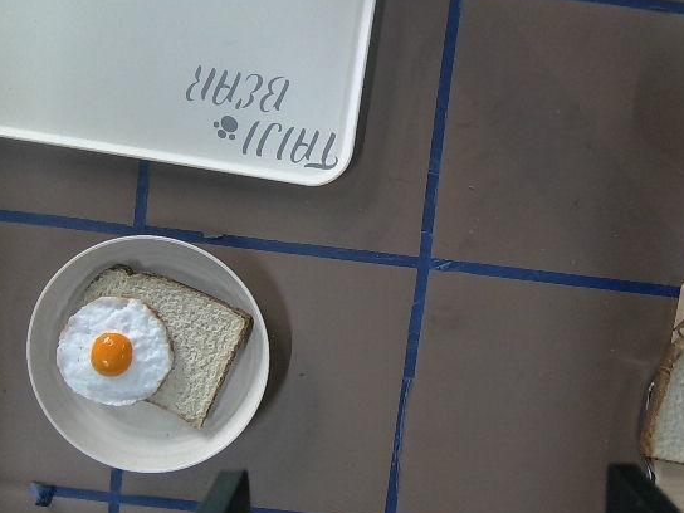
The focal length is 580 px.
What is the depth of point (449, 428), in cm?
51.9
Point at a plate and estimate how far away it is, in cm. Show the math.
Pixel: (140, 438)
Opposite edges: (28, 353), (268, 353)
Span in the image = 268 - 28 = 240 px
Real span ≈ 19.7 cm
Distance from the camera = focal length × real span / span in the image = 580 × 19.7 / 240 = 47.6 cm
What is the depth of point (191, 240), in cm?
50.4
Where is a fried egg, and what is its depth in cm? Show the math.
Pixel: (115, 347)
Opposite edges: (75, 313), (154, 392)
Span in the image = √((154 - 75)² + (392 - 313)²) = 112 px
Real span ≈ 9.3 cm
Distance from the camera = focal length × real span / span in the image = 580 × 9.3 / 112 = 48.2 cm
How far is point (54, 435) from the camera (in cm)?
51.7
